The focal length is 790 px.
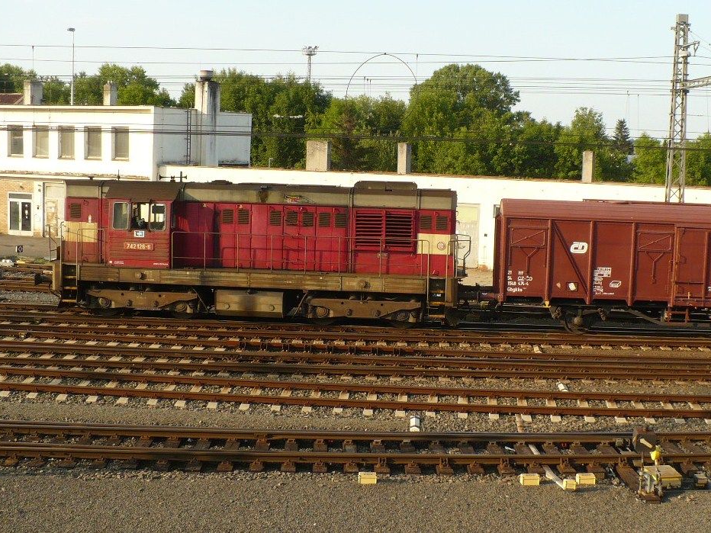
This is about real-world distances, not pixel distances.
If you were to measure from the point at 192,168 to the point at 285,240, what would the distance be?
60.2ft

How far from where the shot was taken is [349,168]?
66319mm

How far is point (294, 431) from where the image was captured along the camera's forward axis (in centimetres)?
1084

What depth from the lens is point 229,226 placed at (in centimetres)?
1870

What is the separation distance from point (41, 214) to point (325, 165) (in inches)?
598

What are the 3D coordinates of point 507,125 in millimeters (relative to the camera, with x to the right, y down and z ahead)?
(15292, -14179, 79258)

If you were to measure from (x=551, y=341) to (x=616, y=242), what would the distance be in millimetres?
2749

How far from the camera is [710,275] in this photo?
1769cm

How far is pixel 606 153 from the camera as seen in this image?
79244 millimetres

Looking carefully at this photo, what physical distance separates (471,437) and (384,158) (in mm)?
57094

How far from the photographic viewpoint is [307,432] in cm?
1076

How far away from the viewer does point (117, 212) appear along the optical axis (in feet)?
61.2

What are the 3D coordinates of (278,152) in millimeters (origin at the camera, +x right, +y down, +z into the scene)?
(-7390, -10926, 75497)

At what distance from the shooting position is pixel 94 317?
18611mm

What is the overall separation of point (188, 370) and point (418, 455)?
5.86 meters

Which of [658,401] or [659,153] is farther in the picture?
[659,153]

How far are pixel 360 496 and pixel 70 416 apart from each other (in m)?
5.15

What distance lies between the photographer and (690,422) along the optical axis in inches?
491

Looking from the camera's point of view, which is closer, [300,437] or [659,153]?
[300,437]

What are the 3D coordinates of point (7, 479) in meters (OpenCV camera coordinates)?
(-4.19, 2.56, 9.54)

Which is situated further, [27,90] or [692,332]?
[27,90]

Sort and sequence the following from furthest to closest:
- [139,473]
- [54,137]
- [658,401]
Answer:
[54,137] → [658,401] → [139,473]

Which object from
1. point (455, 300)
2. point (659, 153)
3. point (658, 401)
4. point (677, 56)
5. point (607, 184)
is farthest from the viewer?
point (659, 153)
